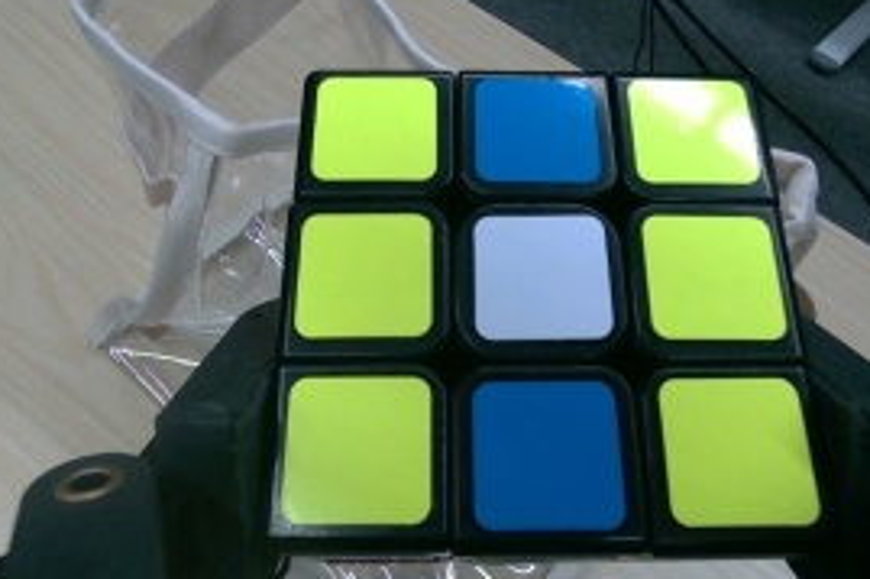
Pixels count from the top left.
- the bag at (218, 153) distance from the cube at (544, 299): 5.8 inches
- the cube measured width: 2.3 inches
